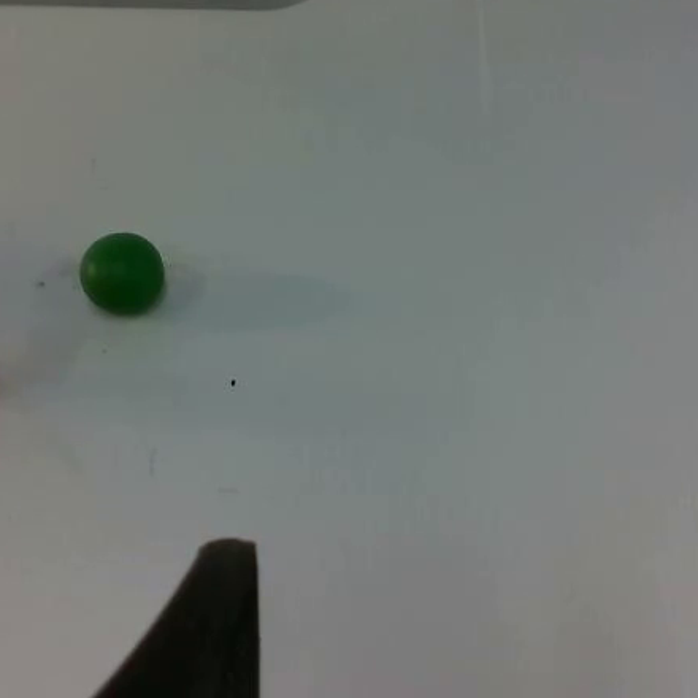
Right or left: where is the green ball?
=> Left.
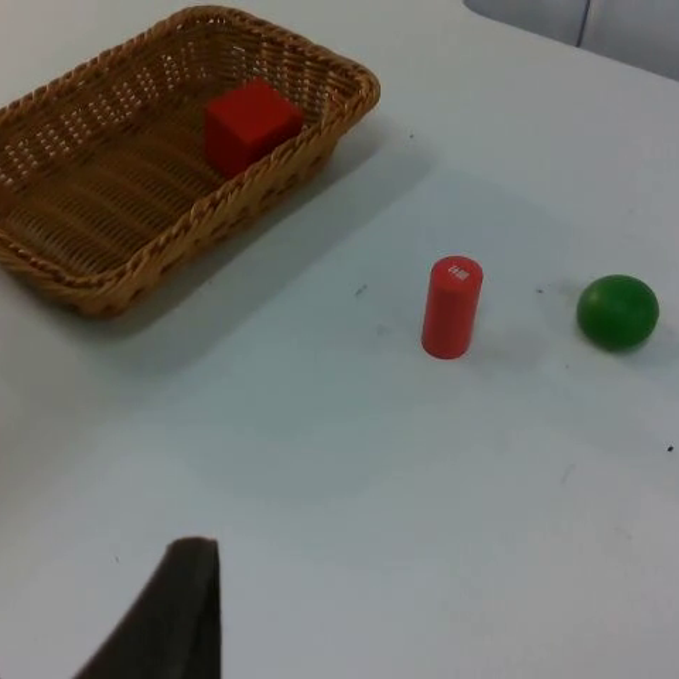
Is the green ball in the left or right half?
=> Right.
